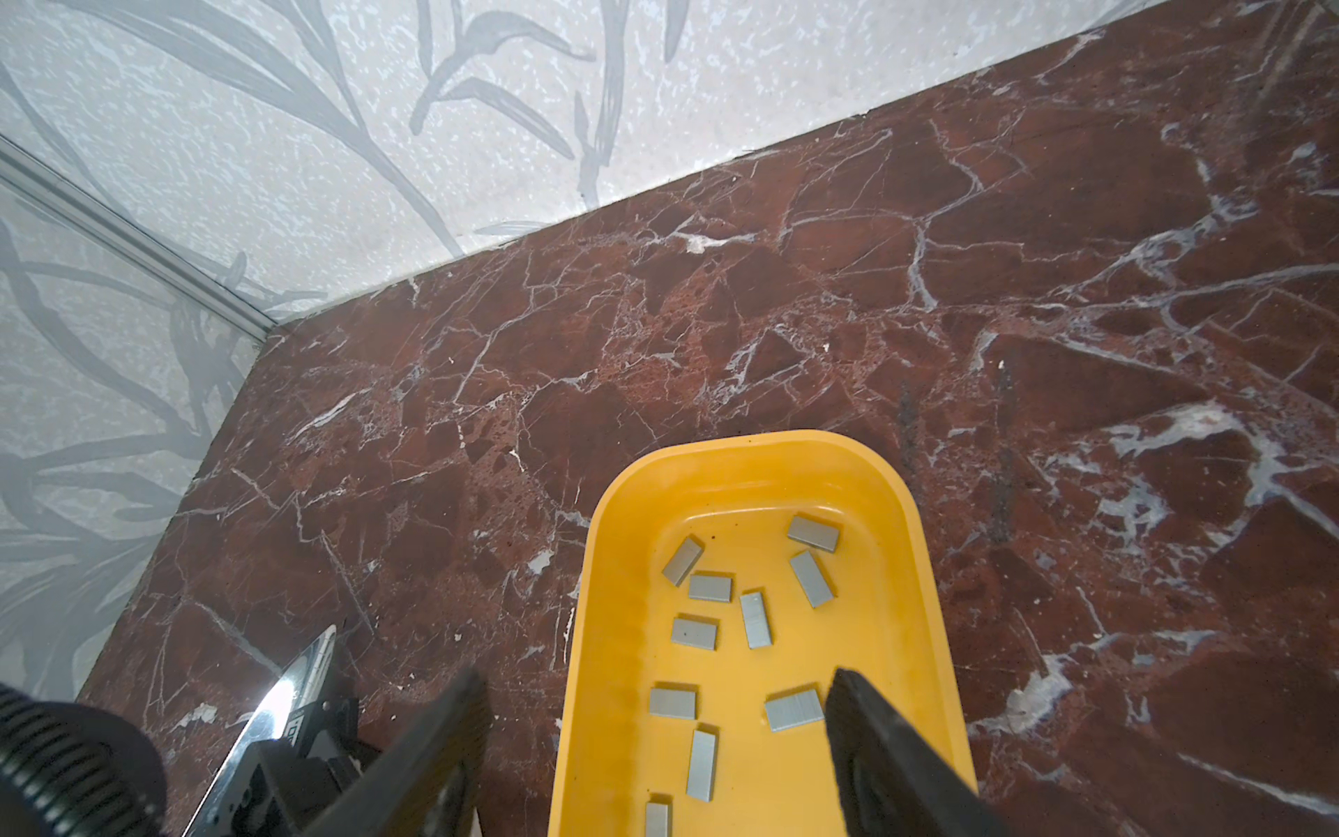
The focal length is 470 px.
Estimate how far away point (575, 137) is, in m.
0.502
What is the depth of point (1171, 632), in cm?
20.6
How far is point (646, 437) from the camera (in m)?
0.361
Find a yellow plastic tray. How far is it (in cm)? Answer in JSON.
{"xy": [722, 492], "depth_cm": 29.2}
